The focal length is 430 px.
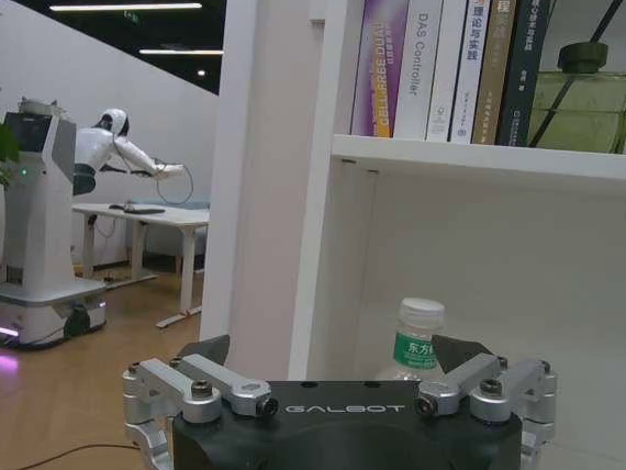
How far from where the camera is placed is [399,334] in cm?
39.5

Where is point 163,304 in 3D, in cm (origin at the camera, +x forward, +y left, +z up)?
(330.5, 116.0, -53.9)

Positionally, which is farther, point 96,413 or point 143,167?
point 143,167

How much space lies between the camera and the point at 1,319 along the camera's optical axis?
89.08 inches

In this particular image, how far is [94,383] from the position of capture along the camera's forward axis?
201.8cm

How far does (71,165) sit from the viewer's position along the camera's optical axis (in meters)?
2.38

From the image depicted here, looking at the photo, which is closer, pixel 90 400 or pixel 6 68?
pixel 90 400

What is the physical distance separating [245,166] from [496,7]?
406mm

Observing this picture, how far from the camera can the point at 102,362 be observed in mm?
2241

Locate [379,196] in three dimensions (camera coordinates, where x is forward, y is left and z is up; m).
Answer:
(0.602, -0.092, 0.054)

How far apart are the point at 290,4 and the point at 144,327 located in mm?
2584

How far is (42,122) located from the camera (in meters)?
2.22

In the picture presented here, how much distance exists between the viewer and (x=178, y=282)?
396.2 cm

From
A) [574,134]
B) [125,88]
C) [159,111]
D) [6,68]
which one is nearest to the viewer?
[574,134]

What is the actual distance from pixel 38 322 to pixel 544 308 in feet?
8.12

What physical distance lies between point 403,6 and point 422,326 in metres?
0.30

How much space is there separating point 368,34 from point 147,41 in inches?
253.29

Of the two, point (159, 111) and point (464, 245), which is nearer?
point (464, 245)

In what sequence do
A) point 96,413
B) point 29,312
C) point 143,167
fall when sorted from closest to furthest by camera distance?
point 96,413 → point 29,312 → point 143,167

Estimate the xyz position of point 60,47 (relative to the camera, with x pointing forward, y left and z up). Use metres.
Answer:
(3.605, 2.121, 1.576)

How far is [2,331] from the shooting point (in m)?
2.27

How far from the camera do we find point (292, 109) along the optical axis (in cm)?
64.5

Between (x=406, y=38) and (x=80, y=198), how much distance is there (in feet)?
12.59
